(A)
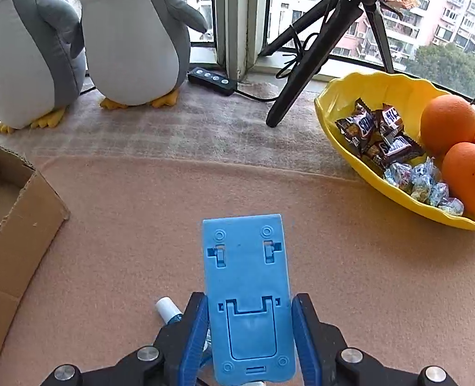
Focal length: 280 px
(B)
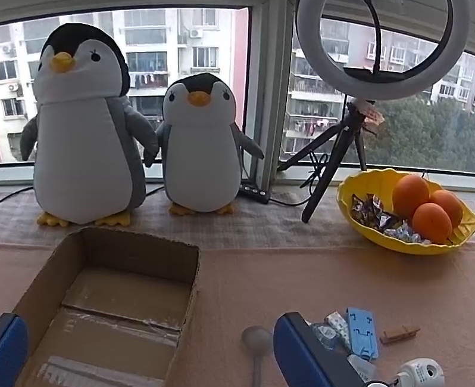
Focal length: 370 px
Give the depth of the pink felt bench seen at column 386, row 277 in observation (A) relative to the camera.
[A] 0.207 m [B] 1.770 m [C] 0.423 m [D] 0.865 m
[A] 0.207 m

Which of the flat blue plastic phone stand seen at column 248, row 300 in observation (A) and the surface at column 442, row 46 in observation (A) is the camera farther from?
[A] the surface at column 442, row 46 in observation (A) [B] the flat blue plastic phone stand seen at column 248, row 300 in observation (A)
[A] the surface at column 442, row 46 in observation (A)

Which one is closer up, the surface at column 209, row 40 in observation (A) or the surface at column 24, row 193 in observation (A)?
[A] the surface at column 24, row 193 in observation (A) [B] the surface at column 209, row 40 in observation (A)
[A] the surface at column 24, row 193 in observation (A)

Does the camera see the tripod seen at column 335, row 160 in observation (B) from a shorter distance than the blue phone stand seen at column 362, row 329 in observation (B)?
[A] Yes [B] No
[B] No

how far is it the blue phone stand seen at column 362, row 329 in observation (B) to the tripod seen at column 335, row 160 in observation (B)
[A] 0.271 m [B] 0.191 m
[A] 0.271 m

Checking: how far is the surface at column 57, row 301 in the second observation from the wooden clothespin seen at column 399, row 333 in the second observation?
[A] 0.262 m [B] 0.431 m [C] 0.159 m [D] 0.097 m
[B] 0.431 m

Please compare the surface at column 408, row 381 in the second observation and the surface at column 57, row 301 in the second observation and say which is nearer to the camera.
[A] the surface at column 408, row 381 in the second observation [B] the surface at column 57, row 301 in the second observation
[A] the surface at column 408, row 381 in the second observation

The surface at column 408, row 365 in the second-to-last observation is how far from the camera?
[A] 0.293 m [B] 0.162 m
[B] 0.162 m

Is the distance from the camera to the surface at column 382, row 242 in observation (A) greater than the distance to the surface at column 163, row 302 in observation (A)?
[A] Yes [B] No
[A] Yes

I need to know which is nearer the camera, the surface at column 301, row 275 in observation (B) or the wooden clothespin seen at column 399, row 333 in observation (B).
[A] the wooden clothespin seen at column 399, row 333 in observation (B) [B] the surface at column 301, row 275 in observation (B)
[A] the wooden clothespin seen at column 399, row 333 in observation (B)

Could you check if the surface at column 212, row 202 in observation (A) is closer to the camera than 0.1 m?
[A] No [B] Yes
[A] No

